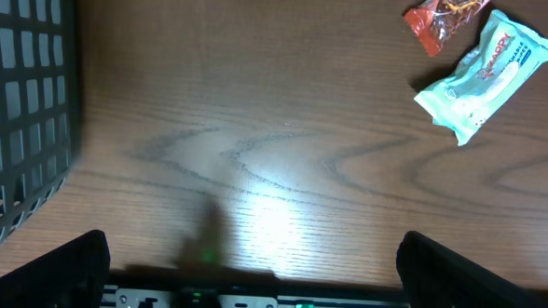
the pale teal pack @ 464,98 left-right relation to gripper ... Right.
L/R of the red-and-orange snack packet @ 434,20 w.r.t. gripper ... Right.
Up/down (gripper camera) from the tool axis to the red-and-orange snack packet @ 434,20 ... Up.
